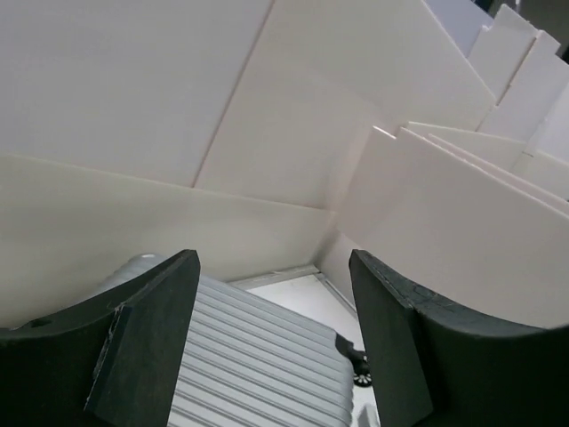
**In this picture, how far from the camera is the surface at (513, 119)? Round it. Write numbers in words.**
one hundred fifty-five centimetres

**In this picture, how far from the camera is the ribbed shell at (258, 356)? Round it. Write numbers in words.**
fifty-four centimetres

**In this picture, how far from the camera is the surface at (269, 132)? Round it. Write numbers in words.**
eighty-three centimetres

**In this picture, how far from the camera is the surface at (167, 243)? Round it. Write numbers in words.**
eighty-four centimetres

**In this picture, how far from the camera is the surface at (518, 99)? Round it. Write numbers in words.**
one hundred forty-seven centimetres

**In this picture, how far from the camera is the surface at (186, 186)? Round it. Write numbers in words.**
seventy-eight centimetres

